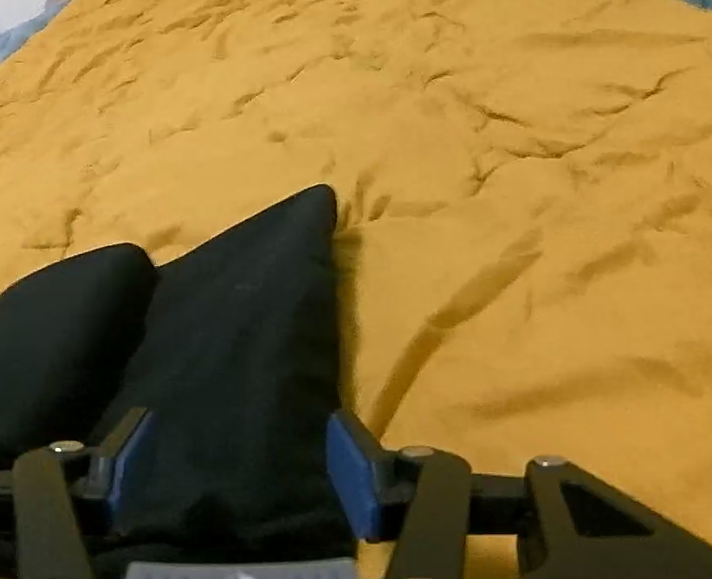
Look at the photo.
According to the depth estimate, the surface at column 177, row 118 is 646 millimetres from the camera.
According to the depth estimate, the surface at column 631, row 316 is 216 millimetres from the camera.
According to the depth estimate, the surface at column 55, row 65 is 1166 millimetres from the camera.
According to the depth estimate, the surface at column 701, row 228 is 246 millimetres from the camera.
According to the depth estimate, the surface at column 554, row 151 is 348 millimetres from the camera.
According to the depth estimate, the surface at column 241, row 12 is 1075 millimetres from the camera.
